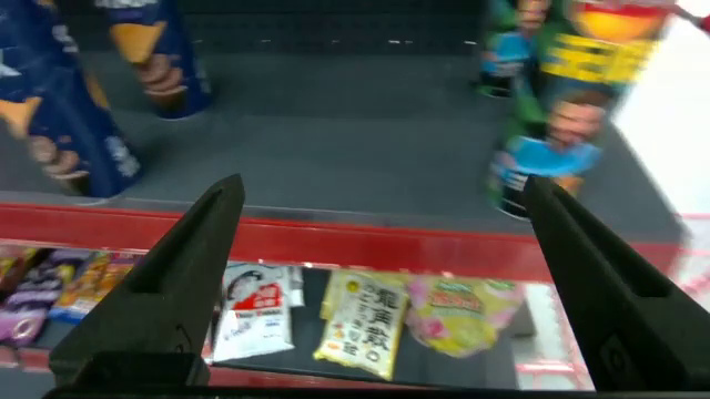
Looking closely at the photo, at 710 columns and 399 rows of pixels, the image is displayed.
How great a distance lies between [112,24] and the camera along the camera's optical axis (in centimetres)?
32.7

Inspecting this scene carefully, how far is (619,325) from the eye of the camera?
0.08 metres

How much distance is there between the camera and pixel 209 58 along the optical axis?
19.39 inches

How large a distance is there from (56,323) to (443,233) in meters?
0.76

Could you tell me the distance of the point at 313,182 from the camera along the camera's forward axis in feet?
1.02

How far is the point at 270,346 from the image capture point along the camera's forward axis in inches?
24.69

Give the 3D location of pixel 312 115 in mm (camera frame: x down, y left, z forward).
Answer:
(-92, 46, 390)

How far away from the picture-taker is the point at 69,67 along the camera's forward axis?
254 millimetres

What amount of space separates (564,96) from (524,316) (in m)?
1.15

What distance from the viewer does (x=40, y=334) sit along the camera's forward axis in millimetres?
658

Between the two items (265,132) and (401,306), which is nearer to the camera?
(265,132)

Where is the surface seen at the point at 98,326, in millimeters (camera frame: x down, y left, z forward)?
(24, 49, 68)

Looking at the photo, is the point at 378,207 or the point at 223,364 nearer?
the point at 378,207

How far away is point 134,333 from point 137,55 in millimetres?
359

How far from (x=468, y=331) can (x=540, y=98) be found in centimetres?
48.3

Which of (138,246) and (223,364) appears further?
(223,364)

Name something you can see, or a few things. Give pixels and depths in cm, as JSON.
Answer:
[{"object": "green-and-black can", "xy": [555, 132], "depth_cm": 21.8}]

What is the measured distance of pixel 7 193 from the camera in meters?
0.33
